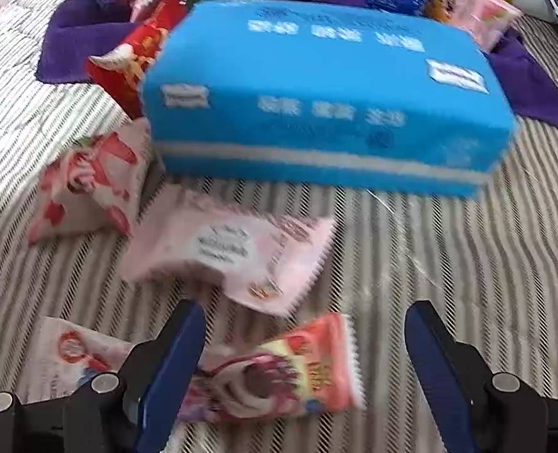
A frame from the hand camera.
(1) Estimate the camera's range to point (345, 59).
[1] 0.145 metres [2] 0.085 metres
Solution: [1]
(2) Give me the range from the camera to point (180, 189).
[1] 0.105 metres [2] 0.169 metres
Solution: [2]
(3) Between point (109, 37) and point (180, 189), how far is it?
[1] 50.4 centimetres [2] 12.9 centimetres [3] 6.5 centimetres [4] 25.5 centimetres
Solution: [2]
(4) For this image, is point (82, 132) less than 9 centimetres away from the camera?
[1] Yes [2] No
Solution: [2]
